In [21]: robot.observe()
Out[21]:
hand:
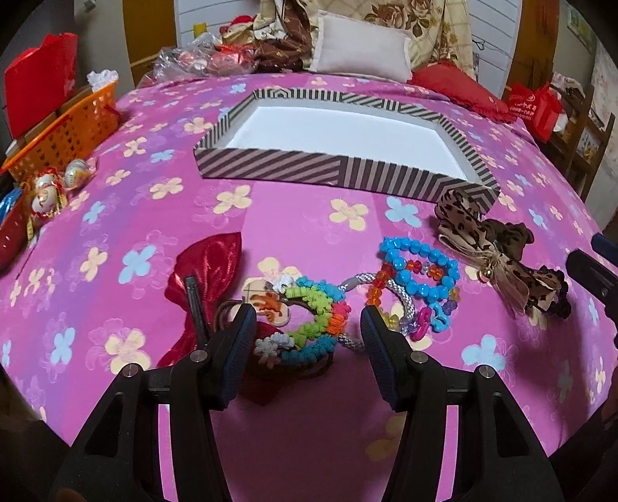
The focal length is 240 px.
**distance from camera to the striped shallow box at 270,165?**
22 centimeters

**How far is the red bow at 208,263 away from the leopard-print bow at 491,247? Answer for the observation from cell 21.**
22 centimeters

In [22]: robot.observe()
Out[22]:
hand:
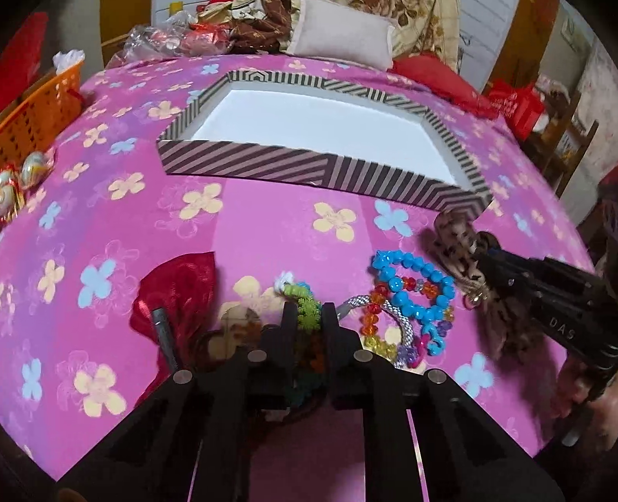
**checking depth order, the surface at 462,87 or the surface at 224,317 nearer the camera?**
the surface at 224,317

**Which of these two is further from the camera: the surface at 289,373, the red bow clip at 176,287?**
the red bow clip at 176,287

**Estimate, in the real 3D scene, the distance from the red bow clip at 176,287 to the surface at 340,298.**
10 centimeters

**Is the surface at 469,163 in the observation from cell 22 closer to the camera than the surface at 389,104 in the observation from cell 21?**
yes

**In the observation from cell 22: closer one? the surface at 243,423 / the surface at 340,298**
the surface at 243,423

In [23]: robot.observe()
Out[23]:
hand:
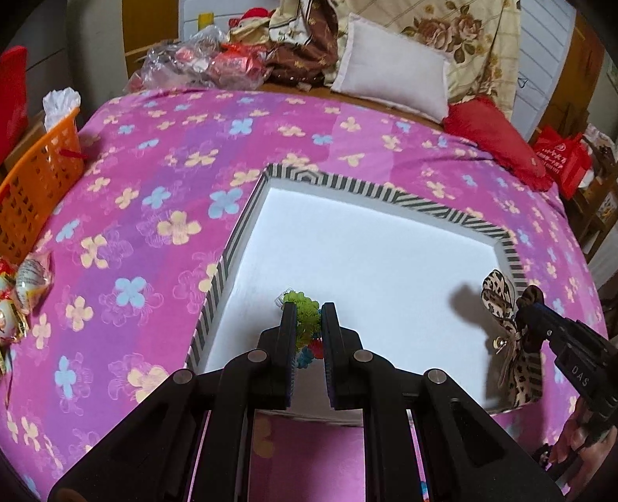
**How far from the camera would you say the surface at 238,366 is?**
7 centimeters

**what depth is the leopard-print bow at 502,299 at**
16 centimeters

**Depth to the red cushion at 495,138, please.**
50 centimeters

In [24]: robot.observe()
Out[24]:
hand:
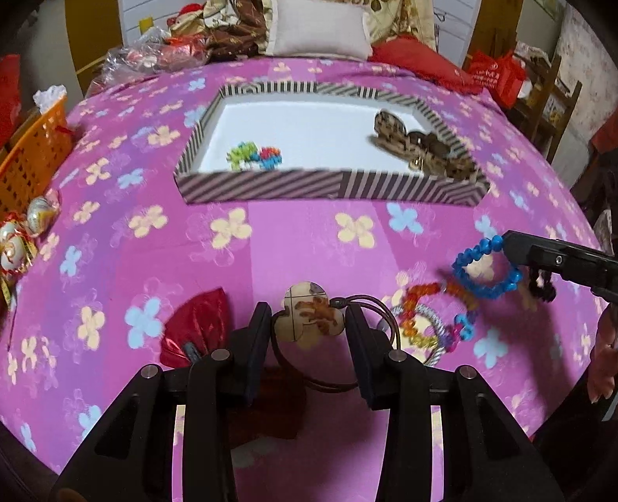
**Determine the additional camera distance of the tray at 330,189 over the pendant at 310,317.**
9 centimeters

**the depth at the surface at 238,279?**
17 centimeters

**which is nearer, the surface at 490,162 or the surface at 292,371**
the surface at 292,371

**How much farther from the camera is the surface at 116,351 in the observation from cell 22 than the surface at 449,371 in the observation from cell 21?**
3 centimeters

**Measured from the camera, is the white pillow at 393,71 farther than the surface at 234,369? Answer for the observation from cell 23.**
yes

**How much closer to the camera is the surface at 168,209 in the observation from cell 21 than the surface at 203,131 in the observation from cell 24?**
3 centimeters

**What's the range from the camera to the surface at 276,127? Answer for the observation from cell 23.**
37 centimeters

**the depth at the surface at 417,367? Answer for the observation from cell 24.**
7 centimeters

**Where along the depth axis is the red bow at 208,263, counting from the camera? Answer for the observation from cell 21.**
14 centimeters

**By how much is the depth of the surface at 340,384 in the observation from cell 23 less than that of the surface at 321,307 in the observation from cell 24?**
6 centimeters

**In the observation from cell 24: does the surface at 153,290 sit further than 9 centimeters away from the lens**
yes

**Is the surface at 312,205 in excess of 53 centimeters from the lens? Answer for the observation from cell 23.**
no

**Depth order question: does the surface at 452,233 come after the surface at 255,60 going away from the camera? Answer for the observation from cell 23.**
no

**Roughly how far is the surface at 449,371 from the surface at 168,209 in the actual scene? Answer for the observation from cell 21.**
25 centimeters

